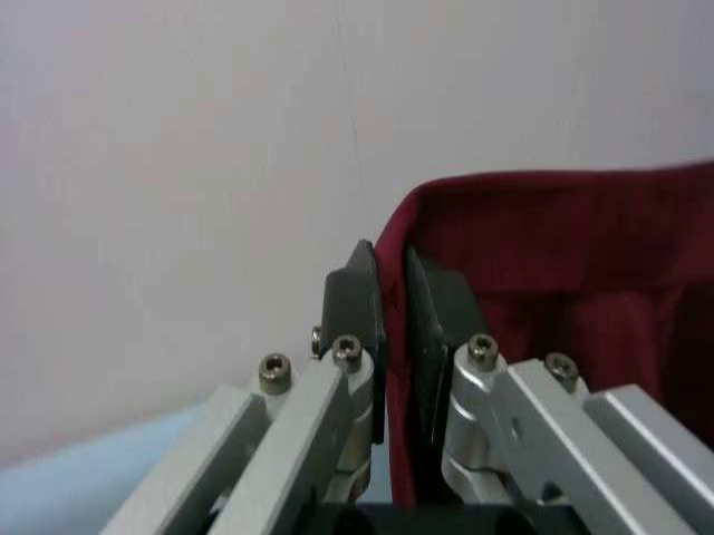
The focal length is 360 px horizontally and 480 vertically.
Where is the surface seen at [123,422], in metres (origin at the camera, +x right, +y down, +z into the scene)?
(-0.378, 0.188, 0.589)

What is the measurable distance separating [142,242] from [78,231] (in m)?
0.09

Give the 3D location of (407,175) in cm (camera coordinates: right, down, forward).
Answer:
(9.0, -11.8, 60.3)

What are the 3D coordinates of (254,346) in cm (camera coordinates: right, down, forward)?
(-16.5, 9.5, 60.2)

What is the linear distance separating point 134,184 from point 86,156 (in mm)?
69

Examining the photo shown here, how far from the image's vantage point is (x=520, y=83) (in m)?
0.61

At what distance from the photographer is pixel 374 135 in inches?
22.87

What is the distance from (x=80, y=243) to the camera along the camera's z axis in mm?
533

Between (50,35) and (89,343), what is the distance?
1.094 feet

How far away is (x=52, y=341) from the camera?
547 millimetres

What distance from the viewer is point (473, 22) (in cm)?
58.0

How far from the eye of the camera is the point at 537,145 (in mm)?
628

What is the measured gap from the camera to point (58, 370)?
1.820 feet

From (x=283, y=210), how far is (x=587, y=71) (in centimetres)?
55.0

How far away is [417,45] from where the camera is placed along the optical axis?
1.877ft

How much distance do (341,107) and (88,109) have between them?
364 mm

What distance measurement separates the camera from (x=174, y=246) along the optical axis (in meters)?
0.56

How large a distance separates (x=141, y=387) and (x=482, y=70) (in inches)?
26.74
